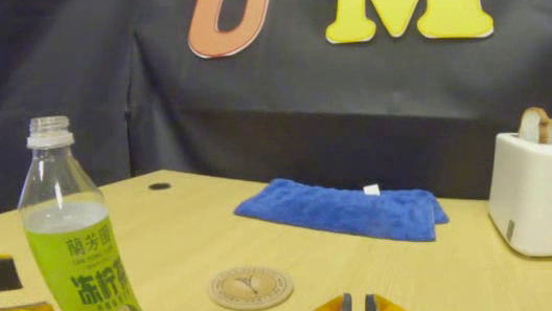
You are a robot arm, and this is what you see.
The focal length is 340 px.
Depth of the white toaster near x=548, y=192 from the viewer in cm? 28.4 centimetres
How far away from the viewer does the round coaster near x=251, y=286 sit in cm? 32.3 centimetres
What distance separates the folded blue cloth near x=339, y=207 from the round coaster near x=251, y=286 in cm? 25.9 centimetres
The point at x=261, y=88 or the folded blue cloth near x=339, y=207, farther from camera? the point at x=261, y=88
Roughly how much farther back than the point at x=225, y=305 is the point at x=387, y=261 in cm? 7.7 centimetres
